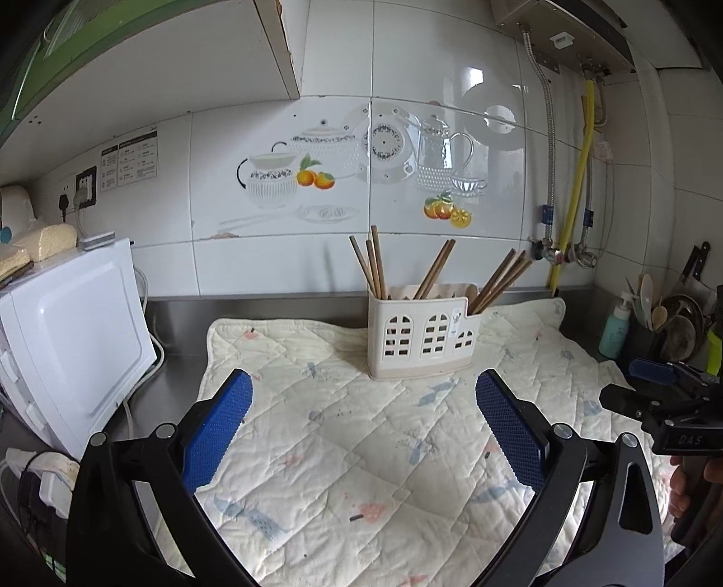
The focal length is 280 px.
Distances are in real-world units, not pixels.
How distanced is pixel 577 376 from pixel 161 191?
869mm

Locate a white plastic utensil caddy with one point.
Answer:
[423,337]

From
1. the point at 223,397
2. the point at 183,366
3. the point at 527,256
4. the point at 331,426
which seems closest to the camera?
the point at 223,397

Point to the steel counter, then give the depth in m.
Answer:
(181, 311), 0.468 m

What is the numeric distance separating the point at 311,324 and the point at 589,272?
0.73 metres

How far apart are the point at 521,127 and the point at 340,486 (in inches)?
27.27

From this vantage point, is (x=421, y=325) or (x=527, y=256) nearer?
(x=421, y=325)

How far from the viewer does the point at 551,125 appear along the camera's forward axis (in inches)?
15.61

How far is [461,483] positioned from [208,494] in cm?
28.6

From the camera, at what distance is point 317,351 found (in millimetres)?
497

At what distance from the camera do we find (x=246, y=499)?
216mm

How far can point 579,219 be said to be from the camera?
502 mm

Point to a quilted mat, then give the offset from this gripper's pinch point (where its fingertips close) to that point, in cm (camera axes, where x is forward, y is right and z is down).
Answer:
(362, 452), offset (17.0, -0.3, 16.1)

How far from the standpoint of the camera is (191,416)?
2.82 inches

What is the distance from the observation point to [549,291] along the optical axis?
0.56m

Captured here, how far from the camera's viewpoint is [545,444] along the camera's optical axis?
58 mm

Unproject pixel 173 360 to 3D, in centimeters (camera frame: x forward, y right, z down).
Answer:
(46.2, -39.3, 14.1)

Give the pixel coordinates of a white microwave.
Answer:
(68, 334)

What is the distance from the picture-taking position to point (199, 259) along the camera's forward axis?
45.5 cm

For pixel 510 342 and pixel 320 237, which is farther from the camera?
pixel 510 342

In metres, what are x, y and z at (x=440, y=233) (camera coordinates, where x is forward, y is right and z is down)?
(0.502, 0.143, -0.110)
